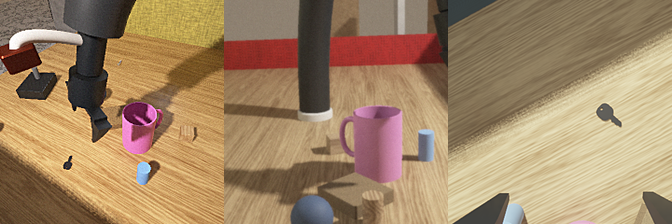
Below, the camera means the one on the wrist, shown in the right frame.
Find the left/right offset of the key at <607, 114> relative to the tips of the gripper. The left/right displacement of the key at <607, 114> relative to the tool tip is 0.06 metres to the right.
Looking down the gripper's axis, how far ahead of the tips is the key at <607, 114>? Depth-wise, along the approach, the key at <607, 114> lies in front of the fingers by 0.18 metres.
